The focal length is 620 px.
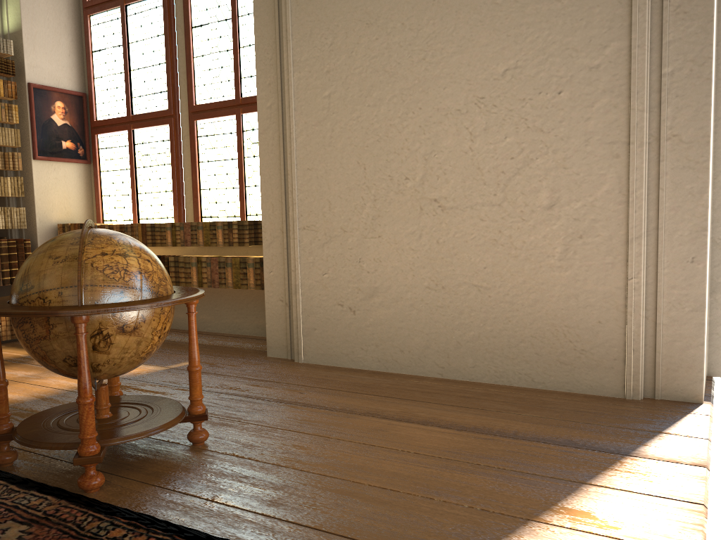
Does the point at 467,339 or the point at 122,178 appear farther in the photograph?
the point at 122,178

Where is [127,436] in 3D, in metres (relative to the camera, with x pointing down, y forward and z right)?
(0.85, 3.46, -1.29)

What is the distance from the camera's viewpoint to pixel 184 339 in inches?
304

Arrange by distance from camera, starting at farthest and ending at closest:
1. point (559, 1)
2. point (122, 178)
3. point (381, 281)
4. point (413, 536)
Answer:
point (122, 178) → point (381, 281) → point (559, 1) → point (413, 536)

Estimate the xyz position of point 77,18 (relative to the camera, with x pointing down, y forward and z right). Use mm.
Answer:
(-3729, 8812, -3990)

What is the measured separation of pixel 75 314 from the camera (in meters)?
3.14

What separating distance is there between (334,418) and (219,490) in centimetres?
129

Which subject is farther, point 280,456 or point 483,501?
point 280,456

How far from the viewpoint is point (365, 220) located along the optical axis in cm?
573

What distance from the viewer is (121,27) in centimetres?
836

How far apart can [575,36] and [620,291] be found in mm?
1945

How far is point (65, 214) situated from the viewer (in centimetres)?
873

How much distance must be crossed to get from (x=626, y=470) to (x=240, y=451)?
2235 mm

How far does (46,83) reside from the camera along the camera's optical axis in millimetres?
8427

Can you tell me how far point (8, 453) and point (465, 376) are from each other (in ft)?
11.3

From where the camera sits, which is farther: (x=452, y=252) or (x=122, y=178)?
(x=122, y=178)

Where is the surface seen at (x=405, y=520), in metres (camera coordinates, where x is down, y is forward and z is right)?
(1.11, 2.89, 0.21)

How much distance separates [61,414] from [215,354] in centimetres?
286

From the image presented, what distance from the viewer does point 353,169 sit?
226 inches

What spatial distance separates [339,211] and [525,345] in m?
2.09

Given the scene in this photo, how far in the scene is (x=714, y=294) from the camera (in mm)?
5253

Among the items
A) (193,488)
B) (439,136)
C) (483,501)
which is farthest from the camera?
(439,136)

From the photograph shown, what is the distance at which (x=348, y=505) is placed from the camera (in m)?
3.07
